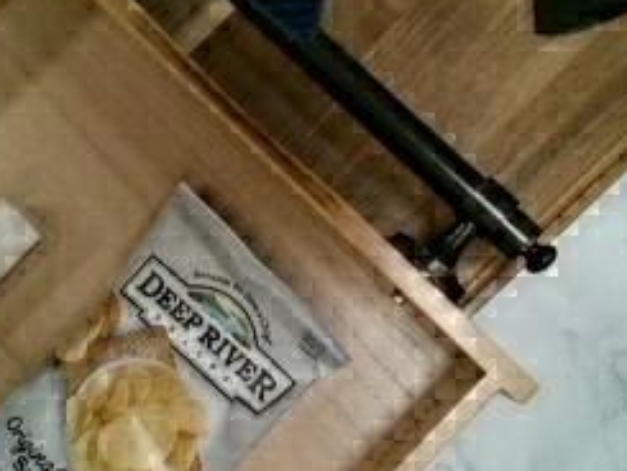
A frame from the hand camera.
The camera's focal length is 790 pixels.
what depth is the spot at pixel column 167, row 208 at
42.7 centimetres
what depth is the spot at pixel column 559, row 198 at
45.2 centimetres
what depth is the spot at pixel column 579, row 44 at
45.5 centimetres
what depth is the spot at pixel column 200, row 423 at
40.0 centimetres
